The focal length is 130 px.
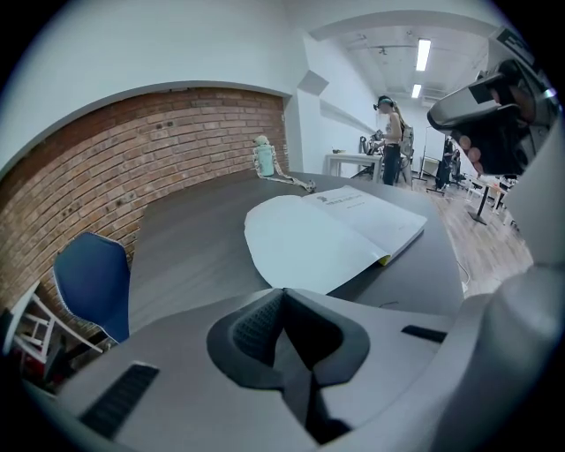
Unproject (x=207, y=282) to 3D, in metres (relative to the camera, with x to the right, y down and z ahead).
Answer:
(-0.112, 0.093, 0.180)

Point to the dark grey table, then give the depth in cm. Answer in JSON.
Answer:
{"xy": [194, 238], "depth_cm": 28.9}

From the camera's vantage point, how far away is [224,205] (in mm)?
446

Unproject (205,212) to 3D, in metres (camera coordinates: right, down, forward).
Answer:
(-0.253, -0.033, 0.417)

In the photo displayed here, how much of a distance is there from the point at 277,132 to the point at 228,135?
0.581 m

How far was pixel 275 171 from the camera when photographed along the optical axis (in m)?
0.859

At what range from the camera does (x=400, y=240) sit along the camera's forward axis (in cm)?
18.8

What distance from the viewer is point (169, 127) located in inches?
24.41

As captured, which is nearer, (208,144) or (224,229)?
(224,229)

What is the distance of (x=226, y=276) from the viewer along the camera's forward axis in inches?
7.43

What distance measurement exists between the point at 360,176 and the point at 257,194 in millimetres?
4436

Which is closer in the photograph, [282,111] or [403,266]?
[403,266]

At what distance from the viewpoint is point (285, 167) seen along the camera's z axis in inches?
59.88

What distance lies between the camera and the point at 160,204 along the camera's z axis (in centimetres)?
59.4

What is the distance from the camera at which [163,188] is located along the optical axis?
726mm

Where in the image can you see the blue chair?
(93, 282)

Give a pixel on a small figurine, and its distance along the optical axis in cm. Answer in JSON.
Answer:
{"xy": [264, 159], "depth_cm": 72.2}

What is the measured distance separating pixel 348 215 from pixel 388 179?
2022 mm

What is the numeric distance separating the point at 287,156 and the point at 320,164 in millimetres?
495

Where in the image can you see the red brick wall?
(132,159)

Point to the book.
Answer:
[327,233]

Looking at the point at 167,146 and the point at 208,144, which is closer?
the point at 167,146
